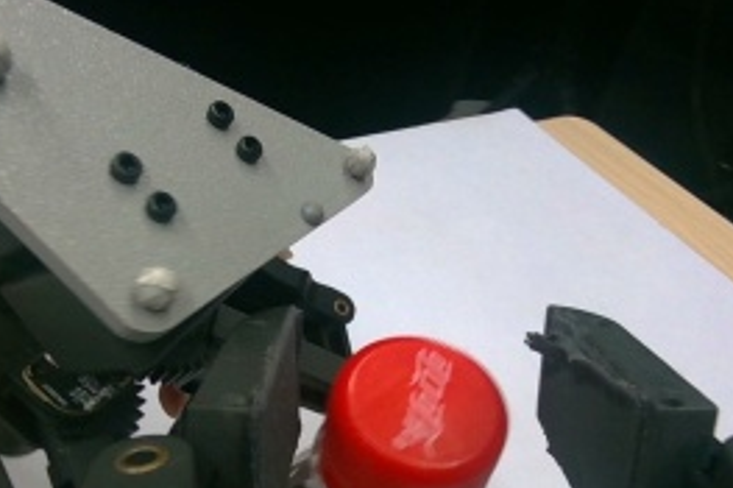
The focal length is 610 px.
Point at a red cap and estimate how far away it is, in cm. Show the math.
Pixel: (413, 430)
Endpoints: (327, 411), (494, 467)
Size in the image = √((494 − 327)² + (467 − 411)²) = 176 px
Real size ≈ 2.8 cm
Depth = focal length × real size ÷ size in the image = 610 × 2.8 ÷ 176 = 9.7 cm
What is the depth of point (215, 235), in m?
0.079
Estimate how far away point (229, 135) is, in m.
0.084
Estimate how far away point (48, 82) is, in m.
0.073
